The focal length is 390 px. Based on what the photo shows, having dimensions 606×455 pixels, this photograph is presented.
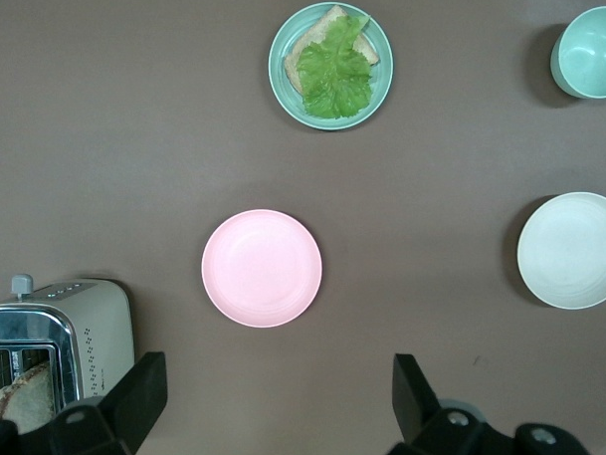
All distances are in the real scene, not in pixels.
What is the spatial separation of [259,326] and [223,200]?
22.2cm

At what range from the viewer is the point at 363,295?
0.670 meters

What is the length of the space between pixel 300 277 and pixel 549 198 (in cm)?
44.9

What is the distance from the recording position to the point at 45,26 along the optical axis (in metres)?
0.633

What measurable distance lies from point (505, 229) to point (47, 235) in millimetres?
789

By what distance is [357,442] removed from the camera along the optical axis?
690mm

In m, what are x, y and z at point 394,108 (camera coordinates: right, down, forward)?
(0.153, -0.200, 0.645)

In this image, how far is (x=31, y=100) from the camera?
64.2cm

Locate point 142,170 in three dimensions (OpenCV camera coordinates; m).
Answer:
(-0.271, -0.096, 0.652)

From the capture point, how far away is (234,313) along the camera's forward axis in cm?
65.8

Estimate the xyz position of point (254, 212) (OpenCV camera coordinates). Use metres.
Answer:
(-0.081, -0.025, 0.644)

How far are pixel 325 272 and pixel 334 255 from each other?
0.033 meters

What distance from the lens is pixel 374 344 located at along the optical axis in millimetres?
676

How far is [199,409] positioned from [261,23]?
67.5cm

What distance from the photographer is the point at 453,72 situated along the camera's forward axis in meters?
0.640

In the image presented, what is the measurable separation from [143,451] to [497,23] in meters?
0.965

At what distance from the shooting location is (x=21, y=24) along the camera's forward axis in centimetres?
63.3

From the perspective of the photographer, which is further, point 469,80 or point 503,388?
point 503,388

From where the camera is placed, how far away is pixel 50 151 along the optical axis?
25.56 inches

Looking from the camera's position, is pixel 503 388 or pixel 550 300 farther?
pixel 503 388
